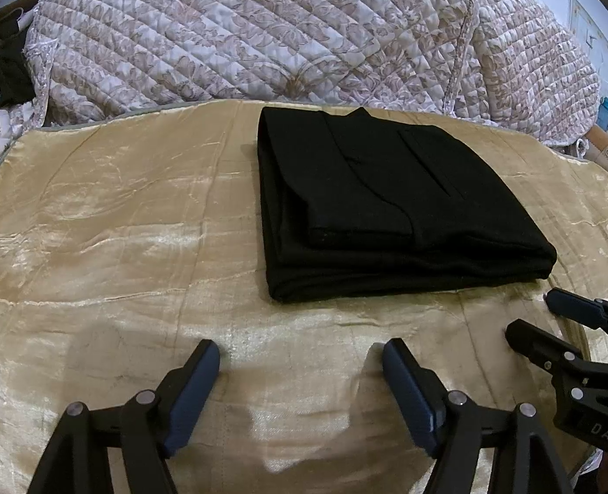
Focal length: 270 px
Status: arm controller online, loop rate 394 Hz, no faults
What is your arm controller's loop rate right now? 394 Hz
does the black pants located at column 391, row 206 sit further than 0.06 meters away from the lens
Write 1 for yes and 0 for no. 1
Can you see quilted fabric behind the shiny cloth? Yes, at the back.
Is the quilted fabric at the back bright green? No, it's pale with a greyish-pink pattern.
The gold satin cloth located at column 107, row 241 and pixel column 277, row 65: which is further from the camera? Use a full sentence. Checking the gold satin cloth located at column 107, row 241 against pixel column 277, row 65, the farther from the camera turns out to be pixel column 277, row 65.
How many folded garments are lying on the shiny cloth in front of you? One
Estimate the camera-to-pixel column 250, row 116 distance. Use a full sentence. Pixel column 250, row 116 has a depth from the camera of 0.295 meters.
